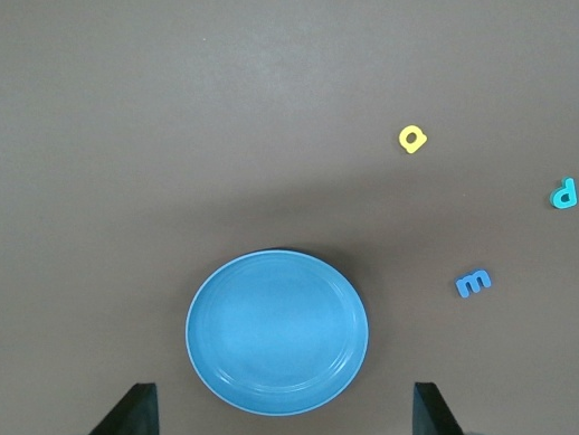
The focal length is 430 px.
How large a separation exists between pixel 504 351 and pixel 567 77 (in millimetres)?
311

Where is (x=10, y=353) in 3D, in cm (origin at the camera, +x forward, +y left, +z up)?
(50.5, 31.7, -15.6)

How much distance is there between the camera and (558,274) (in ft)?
1.550

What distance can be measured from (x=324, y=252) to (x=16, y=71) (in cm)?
35.6

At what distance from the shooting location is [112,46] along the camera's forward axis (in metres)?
0.432

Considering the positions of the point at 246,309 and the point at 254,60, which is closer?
the point at 254,60

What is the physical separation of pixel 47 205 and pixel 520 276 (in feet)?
1.711

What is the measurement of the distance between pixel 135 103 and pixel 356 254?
0.275 meters

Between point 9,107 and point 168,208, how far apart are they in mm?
181

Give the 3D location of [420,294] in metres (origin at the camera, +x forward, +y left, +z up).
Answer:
(0.481, -0.149, -0.087)

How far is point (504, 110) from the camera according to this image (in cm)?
43.6

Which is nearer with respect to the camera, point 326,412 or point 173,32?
point 173,32

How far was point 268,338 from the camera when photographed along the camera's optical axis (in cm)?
48.9

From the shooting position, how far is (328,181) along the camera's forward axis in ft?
1.497

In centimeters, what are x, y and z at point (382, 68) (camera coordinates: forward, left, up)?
(43.0, -9.3, 14.8)

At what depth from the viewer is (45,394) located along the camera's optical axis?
0.516 m

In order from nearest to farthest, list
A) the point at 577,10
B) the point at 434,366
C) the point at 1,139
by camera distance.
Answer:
the point at 577,10 → the point at 1,139 → the point at 434,366

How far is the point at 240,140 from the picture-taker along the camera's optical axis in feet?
1.473

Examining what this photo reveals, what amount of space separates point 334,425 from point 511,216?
0.323 meters

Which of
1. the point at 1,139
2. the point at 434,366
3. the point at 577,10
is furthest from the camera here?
the point at 434,366

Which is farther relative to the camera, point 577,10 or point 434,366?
point 434,366

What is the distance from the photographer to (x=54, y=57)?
0.435 m

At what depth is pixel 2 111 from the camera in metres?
0.447
